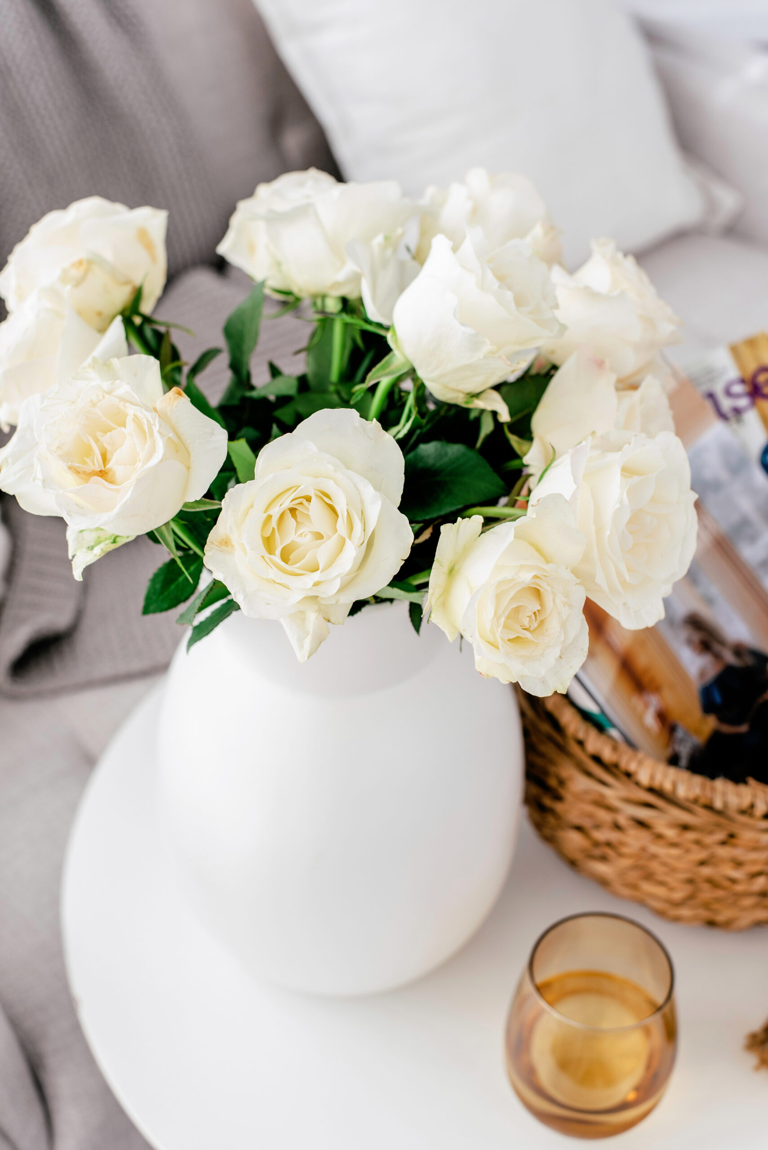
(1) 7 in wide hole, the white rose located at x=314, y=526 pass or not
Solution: yes
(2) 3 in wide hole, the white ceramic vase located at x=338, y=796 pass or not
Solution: no
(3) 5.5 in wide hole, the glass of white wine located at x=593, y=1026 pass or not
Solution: yes
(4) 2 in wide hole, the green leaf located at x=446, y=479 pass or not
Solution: yes
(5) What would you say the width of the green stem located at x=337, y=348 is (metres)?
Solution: I'd say 0.006 m.
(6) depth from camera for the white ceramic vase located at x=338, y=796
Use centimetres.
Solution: 71.3 cm or so.
